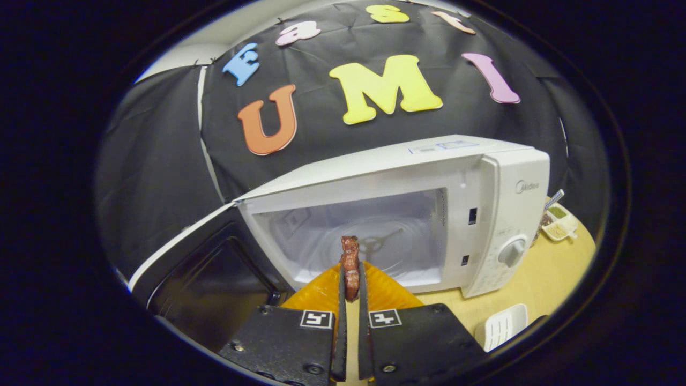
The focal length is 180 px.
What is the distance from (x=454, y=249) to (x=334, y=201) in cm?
16.6

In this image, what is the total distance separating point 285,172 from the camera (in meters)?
0.62

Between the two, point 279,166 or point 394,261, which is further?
point 279,166

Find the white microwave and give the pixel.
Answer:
(498,214)

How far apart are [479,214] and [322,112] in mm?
595

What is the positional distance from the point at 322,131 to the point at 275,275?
1.757ft

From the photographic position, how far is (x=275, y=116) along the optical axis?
550 mm

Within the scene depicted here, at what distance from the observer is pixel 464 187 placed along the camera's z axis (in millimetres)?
140

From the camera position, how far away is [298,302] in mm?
78

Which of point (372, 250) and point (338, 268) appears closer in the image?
point (338, 268)

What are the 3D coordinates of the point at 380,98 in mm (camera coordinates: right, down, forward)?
(119, -383, 484)

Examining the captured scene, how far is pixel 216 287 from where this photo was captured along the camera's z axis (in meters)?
0.15

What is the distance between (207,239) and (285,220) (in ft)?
0.61

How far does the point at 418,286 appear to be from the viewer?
22.6cm

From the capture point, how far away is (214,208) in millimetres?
570

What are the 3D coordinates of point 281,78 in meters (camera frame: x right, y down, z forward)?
(-0.261, -0.547, 0.494)

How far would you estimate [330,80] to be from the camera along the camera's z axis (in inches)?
19.51

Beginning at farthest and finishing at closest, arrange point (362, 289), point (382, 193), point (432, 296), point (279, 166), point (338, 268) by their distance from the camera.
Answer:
1. point (279, 166)
2. point (432, 296)
3. point (382, 193)
4. point (338, 268)
5. point (362, 289)
